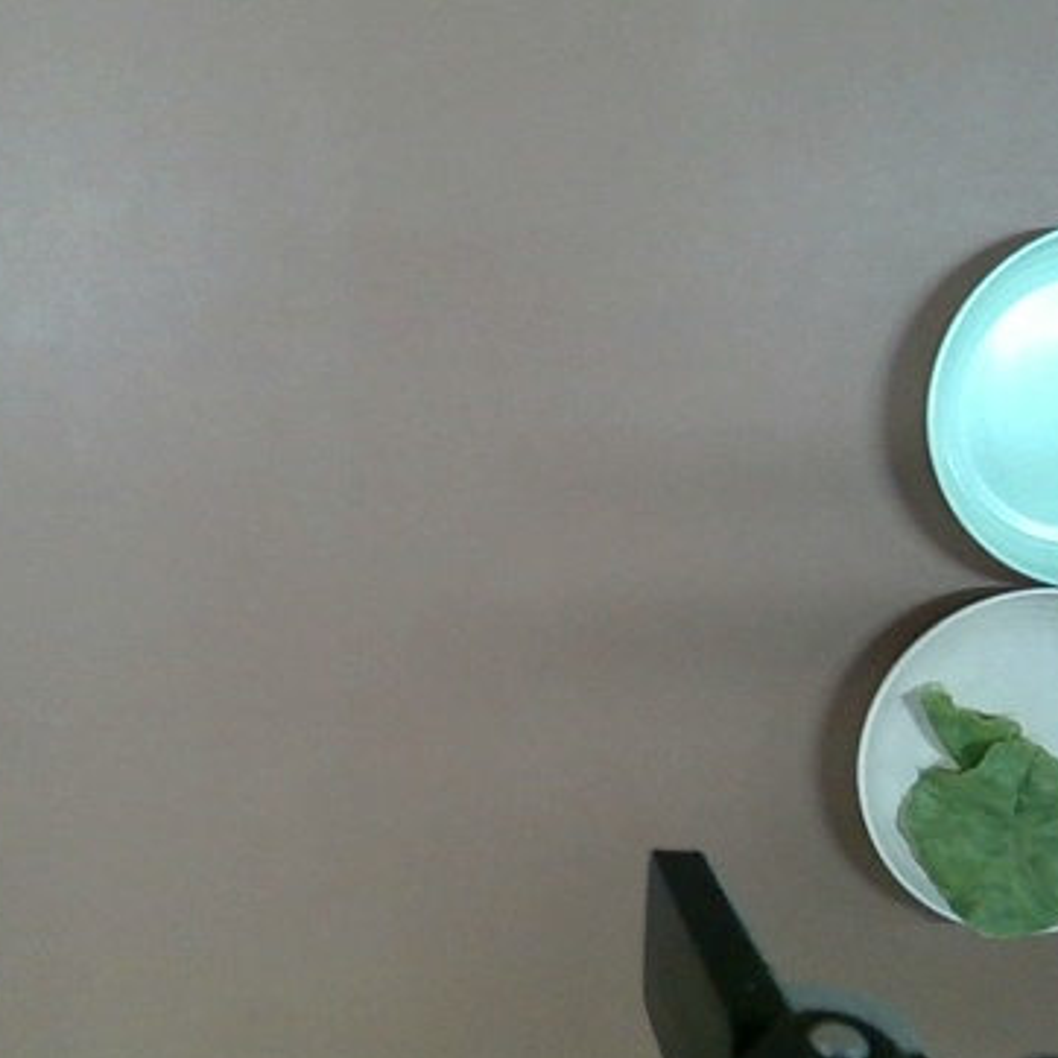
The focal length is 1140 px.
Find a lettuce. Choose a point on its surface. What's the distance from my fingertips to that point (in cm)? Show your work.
Where the fingertips would meet: pixel (315, 905), depth ~ 16.4 cm
Lettuce: pixel (998, 819), depth ~ 62.7 cm
Ahead = object depth - fingertip depth = 62.7 - 16.4 = 46.3 cm
Right of the fingertips ~ 35.2 cm
Down from the fingertips ~ 12.9 cm
Straight-line distance = sqrt(ahead**2 + right**2 + down**2) = sqrt(46.3**2 + 35.2**2 + 12.9**2) = 59.6 cm
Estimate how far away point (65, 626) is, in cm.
63.5
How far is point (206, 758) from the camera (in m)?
0.643
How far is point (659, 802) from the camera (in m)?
0.647
